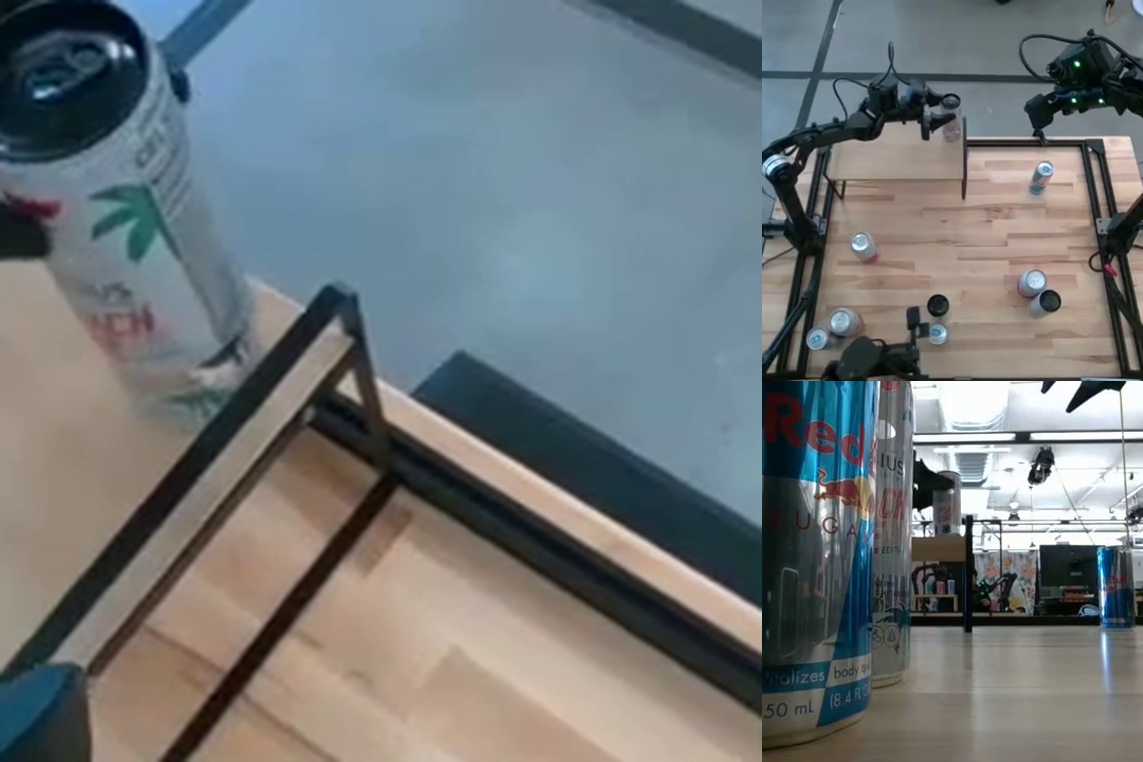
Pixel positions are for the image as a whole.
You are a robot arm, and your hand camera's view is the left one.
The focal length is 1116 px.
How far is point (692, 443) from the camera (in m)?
1.46
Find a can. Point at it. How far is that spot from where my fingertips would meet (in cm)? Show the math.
Where the fingertips would meet: pixel (464, 728), depth: about 10.9 cm
Can: pixel (107, 185), depth: about 31.3 cm
Forward = object depth - fingertip depth = 31.3 - 10.9 = 20.4 cm
Right of the fingertips: about -8.1 cm
Down from the fingertips: about -11.8 cm
Total distance = sqrt(forward^2 + right^2 + down^2) = sqrt(20.4^2 + (-8.1)^2 + (-11.8)^2) = 24.9 cm
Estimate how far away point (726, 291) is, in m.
1.54
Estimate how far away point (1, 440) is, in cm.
43.5
